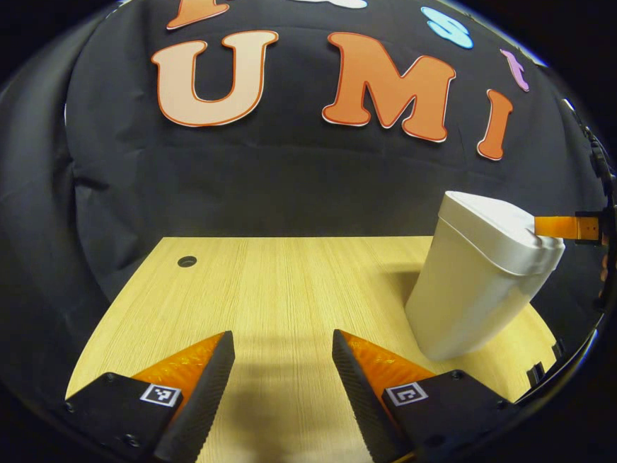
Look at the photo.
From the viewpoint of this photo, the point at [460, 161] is 588 millimeters away.
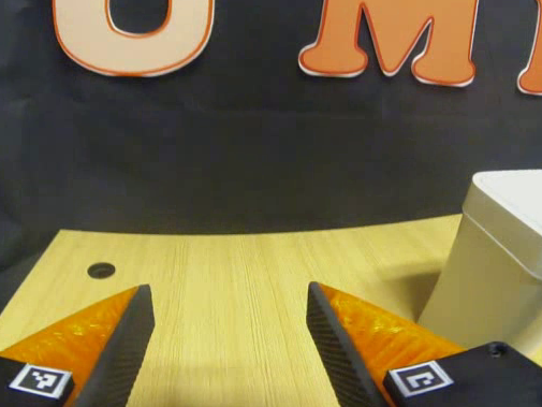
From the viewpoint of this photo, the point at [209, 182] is 624 millimeters away.
